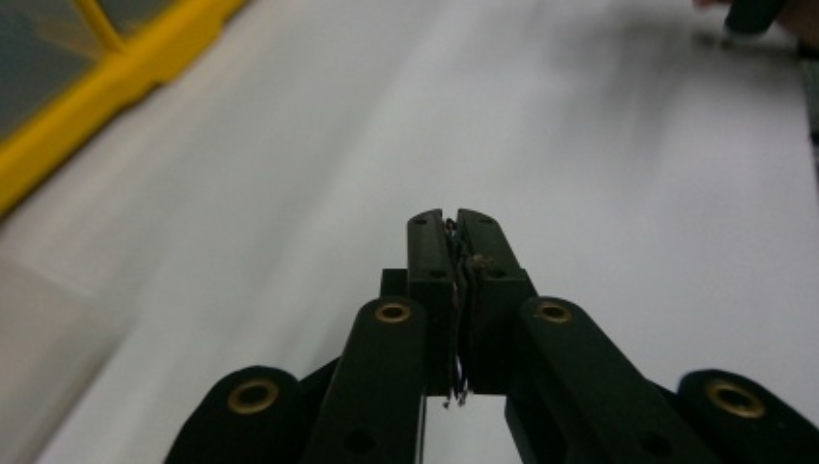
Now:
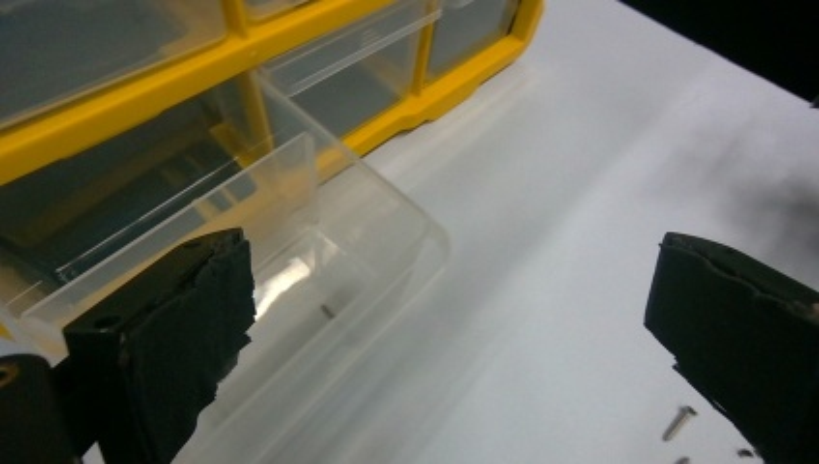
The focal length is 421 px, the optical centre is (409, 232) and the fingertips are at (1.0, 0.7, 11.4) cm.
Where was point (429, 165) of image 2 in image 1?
[174, 135]
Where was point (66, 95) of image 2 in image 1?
out of view
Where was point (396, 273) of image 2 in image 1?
out of view
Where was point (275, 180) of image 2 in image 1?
out of view
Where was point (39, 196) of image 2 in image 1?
out of view
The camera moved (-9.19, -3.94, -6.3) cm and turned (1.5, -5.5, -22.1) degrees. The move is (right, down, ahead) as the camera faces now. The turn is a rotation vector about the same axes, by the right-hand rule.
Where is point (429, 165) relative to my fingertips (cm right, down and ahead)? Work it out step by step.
Same point in image 1: (174, 135)
Lens distortion: small
With the camera's turn undone = (174, 135) rotated by (-1.5, 5.5, 22.1) degrees = (273, 80)
Parallax in x = 273 - 429 = -156 px
Pixels from centre = 273 - 409 = -136 px
Depth = (focal length · move right - pixels from centre · move ahead) / parallax = (421 · (-9.19) - (-136) · (-6.3)) / (-156) = (-3868.99 - 856.8) / (-156) = -4725.79 / (-156) = 30.3 cm
Right of the camera = (x - centre x) · depth / focal length = (429 - 409) · 30.3 / 421 = 1.4 cm
Down from the camera = (y - centre y) · depth / focal length = (165 - 232) · 30.3 / 421 = -4.8 cm
From the fingertips = (right, down, depth) - fingertips = (1.4, -4.8, 30.3) - (1.0, 0.7, 11.4) = (0.4, -5.5, 18.9) cm
Between the fingers? no
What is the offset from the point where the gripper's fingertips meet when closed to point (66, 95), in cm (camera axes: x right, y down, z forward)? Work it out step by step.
Same point in image 1: out of view, so can't triangulate
Depth ≈ 13.8 cm
Right of the camera ≈ -11.4 cm
Down from the camera ≈ -4.5 cm
From the fingertips = (right, down, depth) - fingertips = (-11.4, -4.5, 13.8) - (1.0, 0.7, 11.4) = (-12.4, -5.2, 2.4) cm
Between the fingers? no
